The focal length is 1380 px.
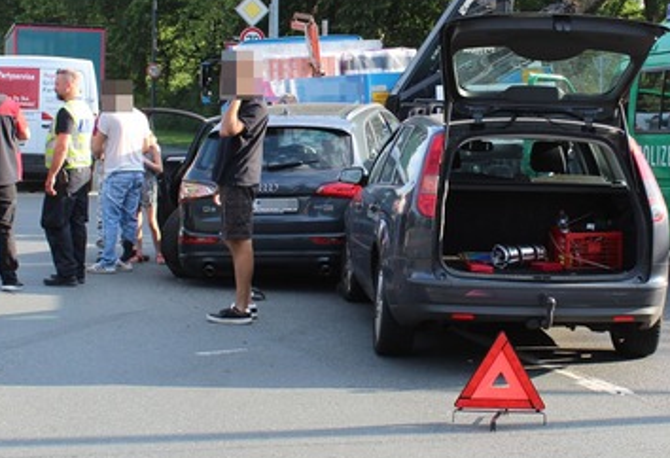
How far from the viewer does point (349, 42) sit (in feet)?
81.4

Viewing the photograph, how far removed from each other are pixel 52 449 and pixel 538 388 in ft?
9.34

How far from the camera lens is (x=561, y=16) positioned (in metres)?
8.16

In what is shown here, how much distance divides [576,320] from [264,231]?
4.10 metres

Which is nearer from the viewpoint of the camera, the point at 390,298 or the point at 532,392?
the point at 532,392

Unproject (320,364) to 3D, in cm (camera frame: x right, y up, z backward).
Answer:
(-9, -83, -851)

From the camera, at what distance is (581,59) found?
28.0ft

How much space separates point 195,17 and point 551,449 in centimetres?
4554

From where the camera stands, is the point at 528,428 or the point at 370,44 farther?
the point at 370,44

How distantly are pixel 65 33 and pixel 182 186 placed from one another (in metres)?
22.8

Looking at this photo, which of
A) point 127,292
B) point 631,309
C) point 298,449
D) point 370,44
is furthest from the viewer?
point 370,44

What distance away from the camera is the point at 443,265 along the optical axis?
8170 mm

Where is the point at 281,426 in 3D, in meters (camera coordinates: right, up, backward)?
(-0.26, -0.97, -6.83)

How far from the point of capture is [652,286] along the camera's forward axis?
26.7 feet

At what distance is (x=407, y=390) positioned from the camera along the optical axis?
25.4ft

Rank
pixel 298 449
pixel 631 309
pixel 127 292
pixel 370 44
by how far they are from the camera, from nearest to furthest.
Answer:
pixel 298 449 → pixel 631 309 → pixel 127 292 → pixel 370 44

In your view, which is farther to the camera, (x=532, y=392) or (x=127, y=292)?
(x=127, y=292)

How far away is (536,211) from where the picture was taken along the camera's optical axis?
9299 millimetres

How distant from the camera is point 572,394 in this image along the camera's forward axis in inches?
303

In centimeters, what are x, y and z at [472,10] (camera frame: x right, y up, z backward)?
(185, 294, -1841)

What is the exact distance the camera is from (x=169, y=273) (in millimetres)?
13151

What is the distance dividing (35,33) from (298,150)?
23.2 meters

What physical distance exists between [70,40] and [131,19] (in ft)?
82.3
